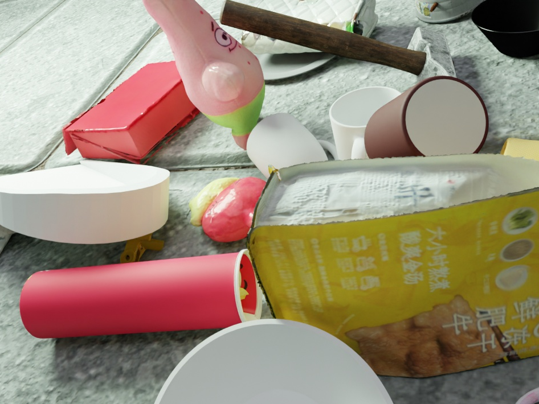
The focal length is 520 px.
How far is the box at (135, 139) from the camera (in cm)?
87.9
